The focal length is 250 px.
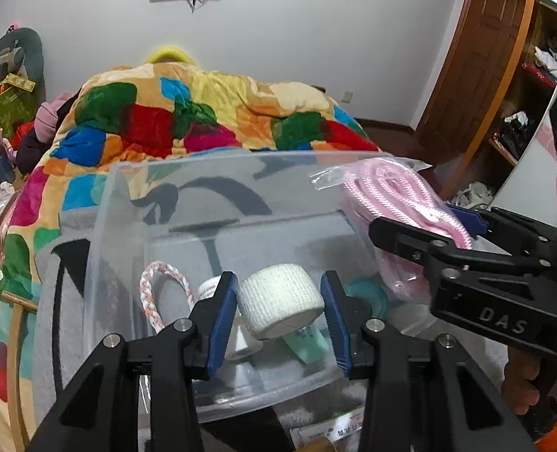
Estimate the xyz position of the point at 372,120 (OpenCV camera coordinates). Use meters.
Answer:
(0.854, -0.952, 1.987)

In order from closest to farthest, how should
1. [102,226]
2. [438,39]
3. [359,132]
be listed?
[102,226] < [359,132] < [438,39]

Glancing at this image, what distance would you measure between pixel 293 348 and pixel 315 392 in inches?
1.38

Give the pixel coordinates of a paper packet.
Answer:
(334, 431)

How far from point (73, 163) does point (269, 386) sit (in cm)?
51.7

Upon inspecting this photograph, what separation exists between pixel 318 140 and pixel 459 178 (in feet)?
3.598

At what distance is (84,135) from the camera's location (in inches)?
15.34

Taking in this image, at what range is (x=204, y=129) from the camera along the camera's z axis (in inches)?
22.64

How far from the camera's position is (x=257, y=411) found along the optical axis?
121mm

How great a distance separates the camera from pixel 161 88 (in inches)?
19.74

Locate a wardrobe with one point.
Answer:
(516, 76)

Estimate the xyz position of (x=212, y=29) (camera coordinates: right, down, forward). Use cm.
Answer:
(-39.1, -114.6, 107.6)

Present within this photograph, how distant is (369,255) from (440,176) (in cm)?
174.9

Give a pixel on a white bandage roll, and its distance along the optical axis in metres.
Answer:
(279, 304), 0.099 metres

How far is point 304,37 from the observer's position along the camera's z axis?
1.268m

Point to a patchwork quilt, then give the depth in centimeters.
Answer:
[201, 116], 59.4 centimeters

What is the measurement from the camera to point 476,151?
0.998 metres

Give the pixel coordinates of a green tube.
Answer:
[308, 344]

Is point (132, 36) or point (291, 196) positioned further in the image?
point (132, 36)

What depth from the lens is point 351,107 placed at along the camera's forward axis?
72.13 inches

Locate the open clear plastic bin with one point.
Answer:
[120,213]

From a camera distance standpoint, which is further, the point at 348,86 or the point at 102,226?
the point at 348,86

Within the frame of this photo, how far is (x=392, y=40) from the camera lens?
1.373 meters
